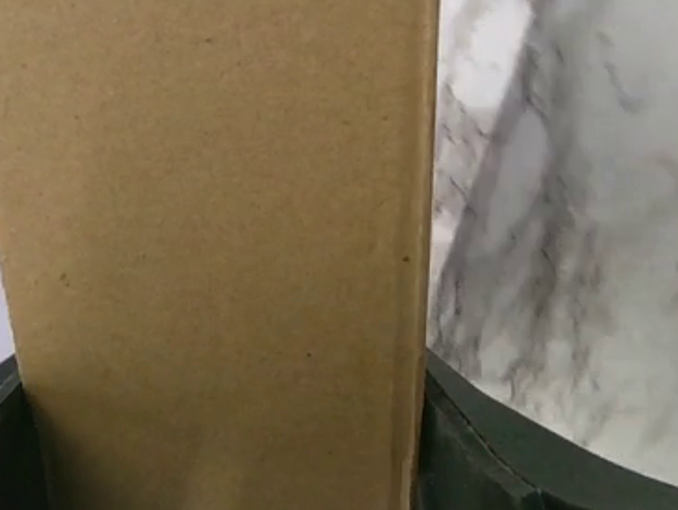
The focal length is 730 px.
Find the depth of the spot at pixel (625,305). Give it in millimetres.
About 344 mm.
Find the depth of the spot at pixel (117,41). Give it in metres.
About 0.088 m.
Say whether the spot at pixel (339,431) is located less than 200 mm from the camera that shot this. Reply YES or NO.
YES.
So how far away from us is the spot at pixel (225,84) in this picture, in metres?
About 0.090 m.
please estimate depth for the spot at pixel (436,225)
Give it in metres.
About 0.417 m.
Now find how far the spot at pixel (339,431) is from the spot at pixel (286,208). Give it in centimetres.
About 3.4 cm.
